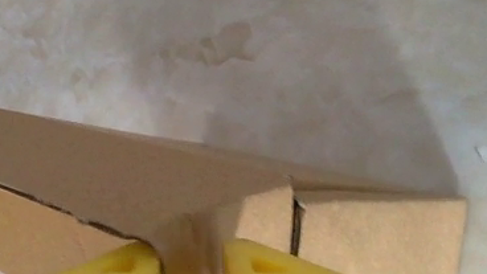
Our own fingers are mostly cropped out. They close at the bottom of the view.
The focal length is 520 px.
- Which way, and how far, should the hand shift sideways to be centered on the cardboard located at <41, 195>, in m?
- Best guess: 0.034 m left.
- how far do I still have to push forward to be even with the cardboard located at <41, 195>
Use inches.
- 0.8 in forward.
